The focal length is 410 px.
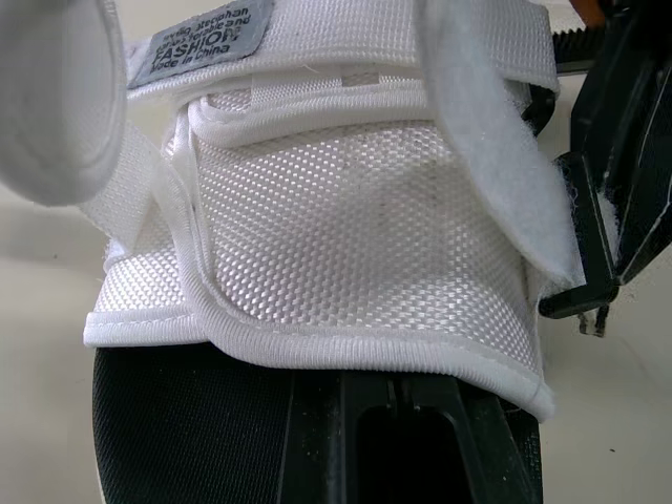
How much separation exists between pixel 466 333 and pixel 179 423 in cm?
6.0

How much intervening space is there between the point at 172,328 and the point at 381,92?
0.187 ft

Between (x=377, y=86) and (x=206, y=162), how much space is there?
0.120 feet

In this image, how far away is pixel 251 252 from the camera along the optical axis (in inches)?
2.79

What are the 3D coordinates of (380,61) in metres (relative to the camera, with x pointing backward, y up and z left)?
(-0.075, 0.035, -0.008)

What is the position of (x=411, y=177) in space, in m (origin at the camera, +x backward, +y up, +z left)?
(-0.070, 0.013, -0.012)

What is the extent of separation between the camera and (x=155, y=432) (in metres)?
0.081

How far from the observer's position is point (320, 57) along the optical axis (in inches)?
3.16

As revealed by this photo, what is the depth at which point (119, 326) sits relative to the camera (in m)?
0.082

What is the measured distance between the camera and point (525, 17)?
8.8 centimetres

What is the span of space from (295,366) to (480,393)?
2.8 cm

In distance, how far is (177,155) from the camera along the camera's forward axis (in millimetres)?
85

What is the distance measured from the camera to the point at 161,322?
77 mm

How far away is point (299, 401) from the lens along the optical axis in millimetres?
60

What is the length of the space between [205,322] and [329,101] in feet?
0.149

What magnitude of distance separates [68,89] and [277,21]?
42mm

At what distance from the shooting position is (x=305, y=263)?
6.8 centimetres

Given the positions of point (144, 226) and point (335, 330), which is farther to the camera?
point (144, 226)

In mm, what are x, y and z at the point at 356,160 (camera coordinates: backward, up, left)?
(-73, 16, -3)
